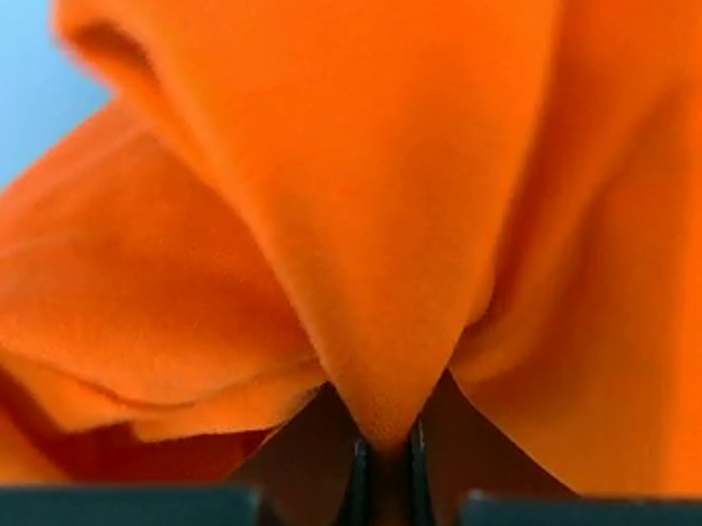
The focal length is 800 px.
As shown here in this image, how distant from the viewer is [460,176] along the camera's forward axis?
12.0 centimetres

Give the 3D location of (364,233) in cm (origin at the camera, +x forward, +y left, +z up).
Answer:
(11.3, -0.2, 0.4)

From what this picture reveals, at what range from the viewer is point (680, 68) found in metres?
0.14

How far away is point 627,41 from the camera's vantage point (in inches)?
5.60

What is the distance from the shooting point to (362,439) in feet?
0.31

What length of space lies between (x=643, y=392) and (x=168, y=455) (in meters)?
0.09

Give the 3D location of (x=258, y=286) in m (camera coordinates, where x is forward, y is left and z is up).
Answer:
(0.122, 0.014, -0.003)

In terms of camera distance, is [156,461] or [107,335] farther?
[156,461]

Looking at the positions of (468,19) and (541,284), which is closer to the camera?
(468,19)

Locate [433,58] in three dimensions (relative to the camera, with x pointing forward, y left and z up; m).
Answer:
(0.122, -0.013, 0.031)

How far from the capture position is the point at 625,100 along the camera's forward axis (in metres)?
0.14

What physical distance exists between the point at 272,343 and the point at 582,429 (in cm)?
6.6

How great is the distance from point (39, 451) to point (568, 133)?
0.10 m

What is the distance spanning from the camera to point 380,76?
11.9 cm

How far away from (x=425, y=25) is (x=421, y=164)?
0.073ft

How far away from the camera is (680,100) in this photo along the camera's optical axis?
0.15 meters

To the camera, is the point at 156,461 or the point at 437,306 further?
the point at 156,461

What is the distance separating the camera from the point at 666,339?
148mm

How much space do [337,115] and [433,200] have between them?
1.9 centimetres

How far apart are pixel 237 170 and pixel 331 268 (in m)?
0.02

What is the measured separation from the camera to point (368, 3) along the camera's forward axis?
0.12 metres
